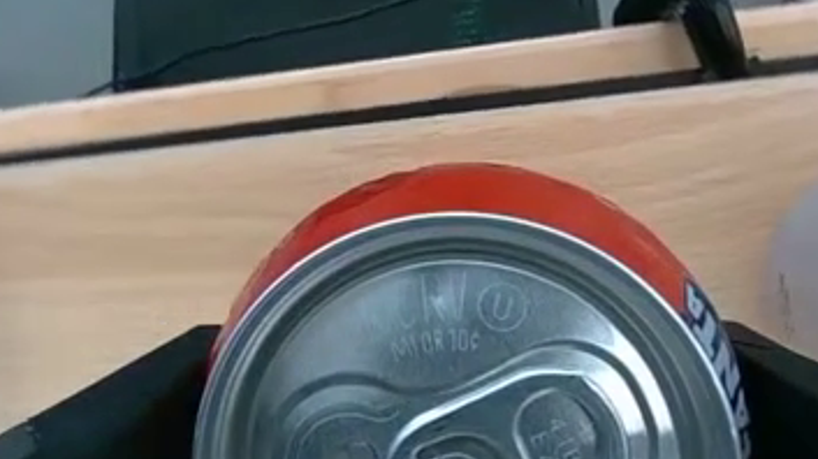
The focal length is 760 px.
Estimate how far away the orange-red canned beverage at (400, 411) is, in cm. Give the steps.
Real span ≈ 5.7 cm
Edges: (200, 411), (745, 411)
Apparent span = 745 - 200 = 545 px
Depth = focal length × real span / apparent span = 760 × 5.7 / 545 = 7.9 cm
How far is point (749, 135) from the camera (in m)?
0.19
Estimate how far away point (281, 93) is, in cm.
34.0
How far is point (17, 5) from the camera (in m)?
1.20
